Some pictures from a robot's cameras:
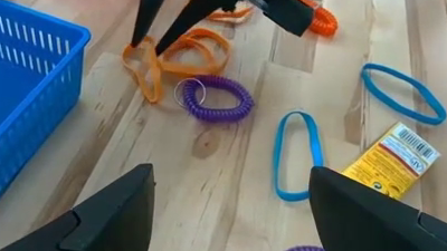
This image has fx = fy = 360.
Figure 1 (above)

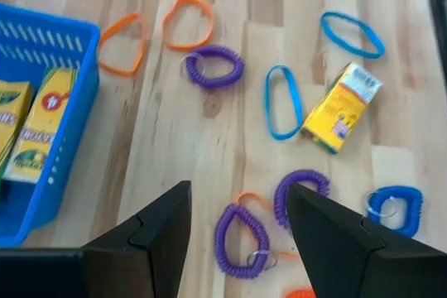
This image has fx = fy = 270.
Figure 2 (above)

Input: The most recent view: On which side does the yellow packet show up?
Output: left
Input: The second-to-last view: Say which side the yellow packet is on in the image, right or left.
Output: right
